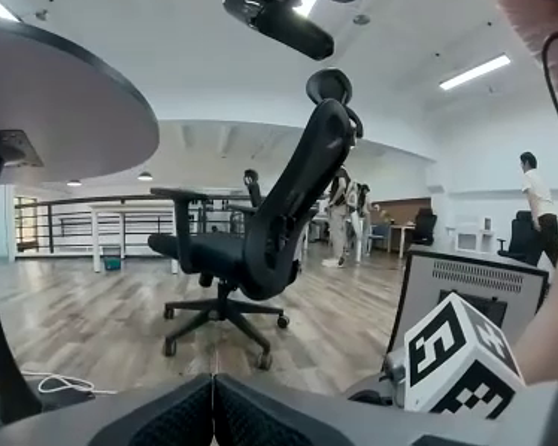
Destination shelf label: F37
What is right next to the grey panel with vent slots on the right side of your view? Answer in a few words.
A white cube with black patterns
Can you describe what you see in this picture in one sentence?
A black office chair stands on a wood-look floor in a bright, open room, with a round table edge at the left, a black-and-white patterned cube at the lower right and people in the background.
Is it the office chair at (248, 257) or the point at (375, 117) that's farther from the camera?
the point at (375, 117)
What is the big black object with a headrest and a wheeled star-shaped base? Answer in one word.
Chair
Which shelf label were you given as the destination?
The destination shelf label is F37.
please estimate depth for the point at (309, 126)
61.6 cm
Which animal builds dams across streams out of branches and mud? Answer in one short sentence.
Beavers build dams out of branches and mud.
